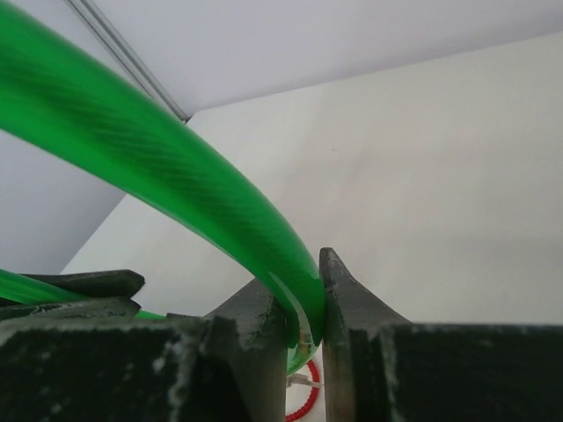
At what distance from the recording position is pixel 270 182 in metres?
0.52

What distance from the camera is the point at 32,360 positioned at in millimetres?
35

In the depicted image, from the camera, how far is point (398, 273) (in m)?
0.32

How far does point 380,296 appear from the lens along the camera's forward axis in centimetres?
31.3

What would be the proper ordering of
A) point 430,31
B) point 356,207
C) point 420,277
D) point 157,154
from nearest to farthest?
point 157,154 < point 420,277 < point 356,207 < point 430,31

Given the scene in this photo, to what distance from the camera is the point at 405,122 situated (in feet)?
1.48

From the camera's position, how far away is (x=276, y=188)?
498 millimetres

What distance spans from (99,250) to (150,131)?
2.149ft

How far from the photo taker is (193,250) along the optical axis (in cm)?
50.2

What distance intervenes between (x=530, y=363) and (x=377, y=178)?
39.4cm

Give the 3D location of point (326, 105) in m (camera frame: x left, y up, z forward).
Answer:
(-0.070, 0.161, 0.578)

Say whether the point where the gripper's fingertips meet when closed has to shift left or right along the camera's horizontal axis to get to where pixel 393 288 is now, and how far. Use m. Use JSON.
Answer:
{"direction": "right", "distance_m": 0.085}

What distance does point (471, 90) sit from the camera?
1.414ft

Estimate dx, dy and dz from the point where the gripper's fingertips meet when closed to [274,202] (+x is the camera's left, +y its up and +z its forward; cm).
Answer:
(1.7, 2.9, 33.1)

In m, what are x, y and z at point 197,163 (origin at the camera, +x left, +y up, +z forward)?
(0.013, 0.007, 0.060)

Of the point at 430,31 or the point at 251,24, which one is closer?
the point at 430,31

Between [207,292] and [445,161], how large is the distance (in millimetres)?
294

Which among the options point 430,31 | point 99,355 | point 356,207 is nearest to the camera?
point 99,355

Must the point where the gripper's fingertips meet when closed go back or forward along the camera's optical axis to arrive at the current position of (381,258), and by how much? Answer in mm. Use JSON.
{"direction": "forward", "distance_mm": 190}

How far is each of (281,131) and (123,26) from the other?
0.42 meters

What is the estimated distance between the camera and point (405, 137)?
43.3cm

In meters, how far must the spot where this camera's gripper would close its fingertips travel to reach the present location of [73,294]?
0.13

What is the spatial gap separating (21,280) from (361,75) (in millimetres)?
528

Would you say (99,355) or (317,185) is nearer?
(99,355)

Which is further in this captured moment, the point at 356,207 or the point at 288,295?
the point at 356,207

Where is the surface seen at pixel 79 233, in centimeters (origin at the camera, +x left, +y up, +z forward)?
(38.8, -4.3, 75.4)

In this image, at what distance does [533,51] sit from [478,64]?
2.34 inches
